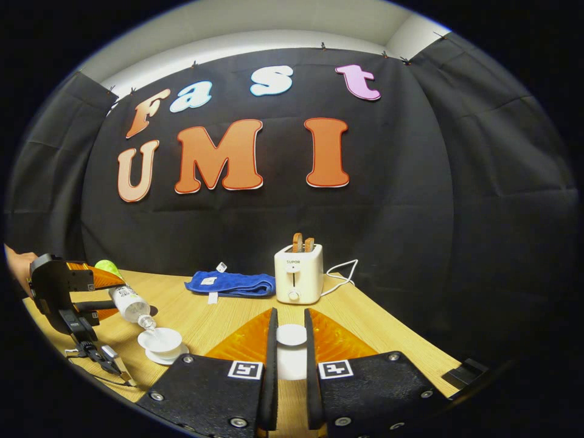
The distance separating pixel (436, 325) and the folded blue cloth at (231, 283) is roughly 780 mm.
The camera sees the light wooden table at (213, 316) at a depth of 408 mm.
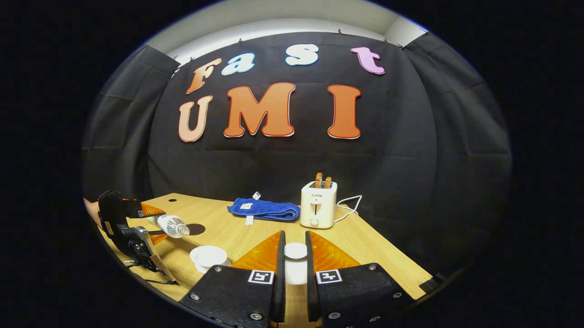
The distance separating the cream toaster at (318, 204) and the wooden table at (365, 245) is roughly 211 mm.
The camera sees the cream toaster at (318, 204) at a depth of 453 mm.
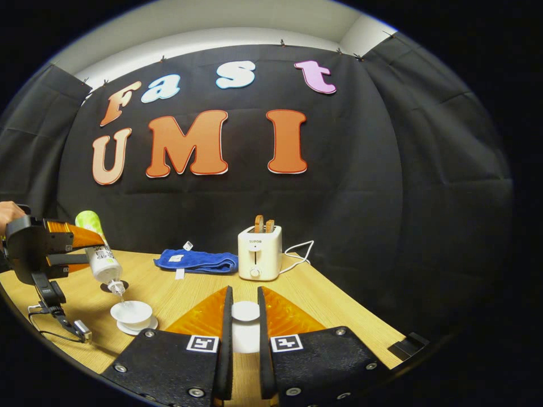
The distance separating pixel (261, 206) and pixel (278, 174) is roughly 150 mm.
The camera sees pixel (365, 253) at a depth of 614 mm.
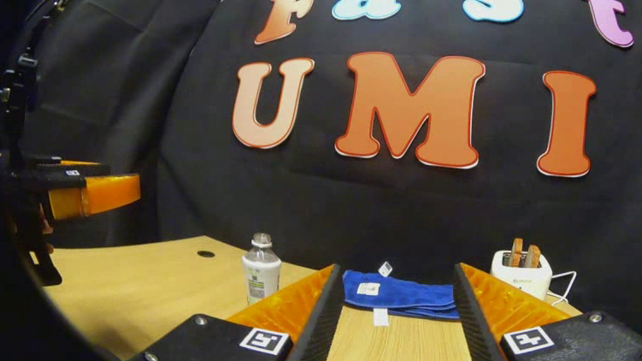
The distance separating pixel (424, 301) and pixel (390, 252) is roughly 188 mm.
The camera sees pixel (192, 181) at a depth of 967 mm.
